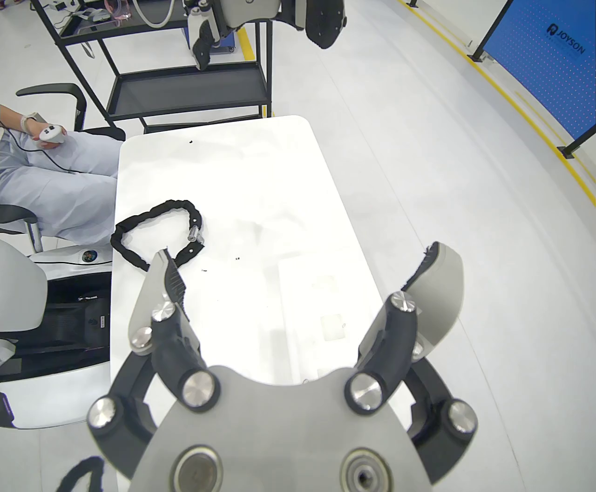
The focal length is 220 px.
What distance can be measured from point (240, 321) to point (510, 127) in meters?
2.89

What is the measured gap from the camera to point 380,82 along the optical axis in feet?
6.60

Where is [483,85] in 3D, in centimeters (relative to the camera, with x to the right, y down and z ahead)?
(213.7, -167.8, 216.9)

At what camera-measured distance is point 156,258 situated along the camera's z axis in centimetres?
10.8

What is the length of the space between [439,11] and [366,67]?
91.92 inches

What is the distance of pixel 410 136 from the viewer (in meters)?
1.70

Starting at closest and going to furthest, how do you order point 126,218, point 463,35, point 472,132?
point 126,218, point 472,132, point 463,35

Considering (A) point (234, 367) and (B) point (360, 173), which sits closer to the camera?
(A) point (234, 367)

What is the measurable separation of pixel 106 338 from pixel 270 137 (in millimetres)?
871

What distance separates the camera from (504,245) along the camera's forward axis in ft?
4.34

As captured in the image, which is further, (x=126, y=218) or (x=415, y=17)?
(x=415, y=17)

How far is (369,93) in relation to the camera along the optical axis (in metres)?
1.92

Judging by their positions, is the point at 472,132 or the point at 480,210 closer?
the point at 480,210

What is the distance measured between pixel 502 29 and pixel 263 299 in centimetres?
417.5

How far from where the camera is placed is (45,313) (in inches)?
26.41

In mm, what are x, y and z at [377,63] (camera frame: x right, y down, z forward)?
(918, -1804, 2156)

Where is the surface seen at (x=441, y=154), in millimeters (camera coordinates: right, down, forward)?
(1183, -651, 1635)

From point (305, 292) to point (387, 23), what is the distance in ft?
12.67

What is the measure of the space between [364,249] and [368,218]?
0.21 meters

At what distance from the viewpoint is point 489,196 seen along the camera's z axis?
4.877 ft

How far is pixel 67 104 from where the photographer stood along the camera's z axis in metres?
1.59

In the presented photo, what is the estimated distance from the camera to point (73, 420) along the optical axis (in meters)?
0.58

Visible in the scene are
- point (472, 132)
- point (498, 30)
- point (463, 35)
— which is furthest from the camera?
point (463, 35)
